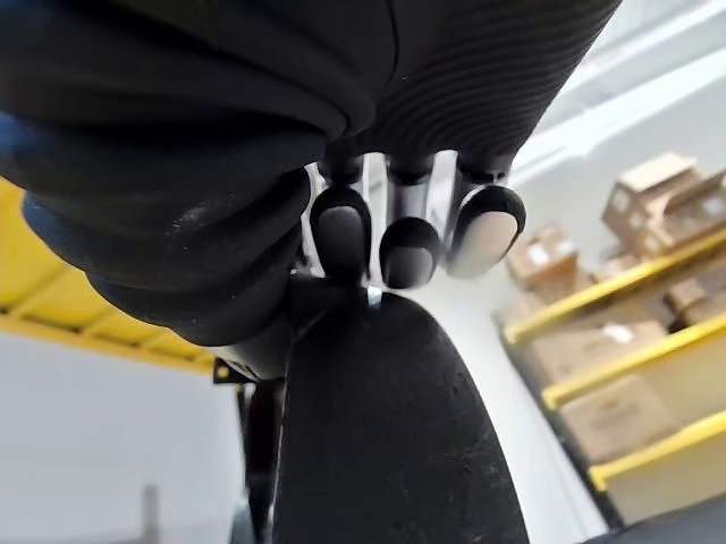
What distance is point x=509, y=48 from the camera at?
Options: 2.4 inches | 4.9 inches | 3.4 inches | 1.7 inches
Answer:
2.4 inches
What distance is point x=524, y=128 from the camera at?
Options: 7.5 inches | 3.4 inches | 16.5 inches | 36.3 inches
Answer:
3.4 inches
What distance is point x=463, y=248 from the camera at?
Options: 2.6 inches | 8.3 inches | 1.5 inches | 4.6 inches
Answer:
4.6 inches
What distance is point x=482, y=265 from the camera at?
Options: 4.9 inches | 8.7 inches
Answer:
4.9 inches
